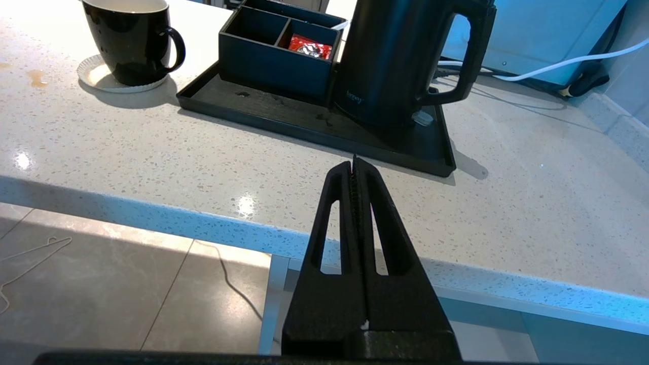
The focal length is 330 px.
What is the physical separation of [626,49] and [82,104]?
871mm

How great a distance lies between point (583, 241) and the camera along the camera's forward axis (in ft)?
1.161

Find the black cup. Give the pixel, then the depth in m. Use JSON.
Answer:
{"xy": [130, 41], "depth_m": 0.375}

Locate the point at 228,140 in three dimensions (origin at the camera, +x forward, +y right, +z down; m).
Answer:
(0.351, -0.108, -0.044)

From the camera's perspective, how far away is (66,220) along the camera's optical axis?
1189mm

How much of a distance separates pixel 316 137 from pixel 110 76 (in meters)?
0.277

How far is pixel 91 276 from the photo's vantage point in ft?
3.508

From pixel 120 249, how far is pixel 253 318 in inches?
21.29

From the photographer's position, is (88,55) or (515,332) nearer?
(88,55)

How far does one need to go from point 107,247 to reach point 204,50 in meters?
0.976

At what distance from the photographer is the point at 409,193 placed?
356 mm

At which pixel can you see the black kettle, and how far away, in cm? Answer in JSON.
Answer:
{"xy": [390, 61], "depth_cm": 40.6}

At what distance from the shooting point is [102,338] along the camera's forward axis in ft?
3.122

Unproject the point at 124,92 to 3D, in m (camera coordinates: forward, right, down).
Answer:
(0.385, -0.242, -0.106)

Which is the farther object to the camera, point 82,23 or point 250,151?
point 82,23

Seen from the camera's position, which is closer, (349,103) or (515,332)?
(349,103)

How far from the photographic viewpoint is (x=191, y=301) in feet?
3.512

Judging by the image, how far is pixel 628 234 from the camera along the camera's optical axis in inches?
14.93

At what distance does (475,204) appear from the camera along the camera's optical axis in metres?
0.364
